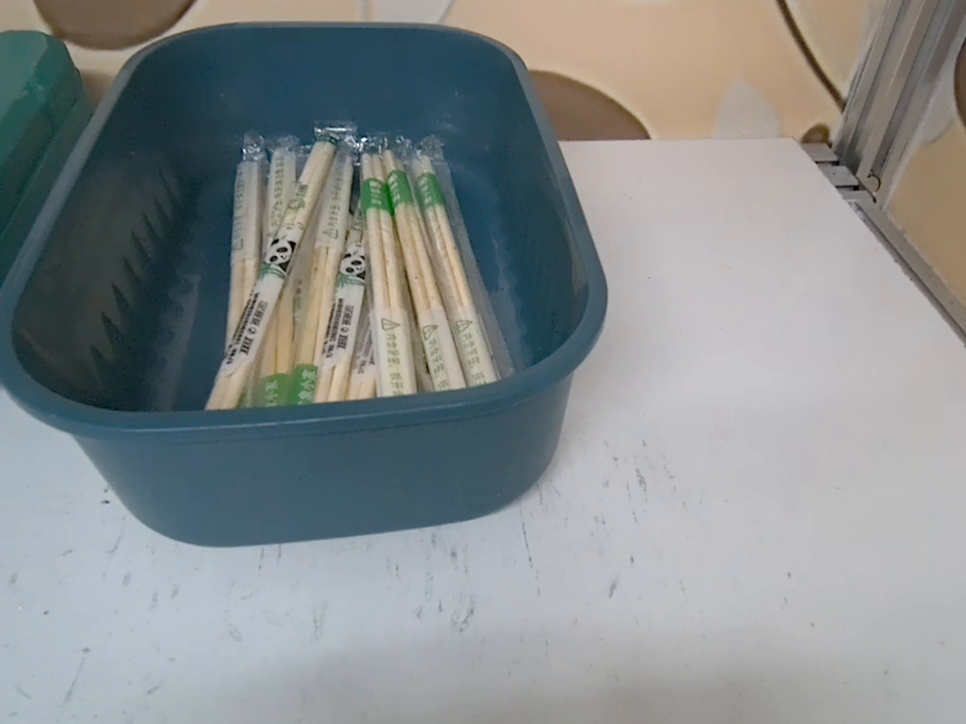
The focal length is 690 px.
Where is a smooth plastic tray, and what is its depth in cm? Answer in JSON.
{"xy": [108, 321], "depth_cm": 23.4}
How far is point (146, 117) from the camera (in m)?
0.292
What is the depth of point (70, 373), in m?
0.202
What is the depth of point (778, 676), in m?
0.202
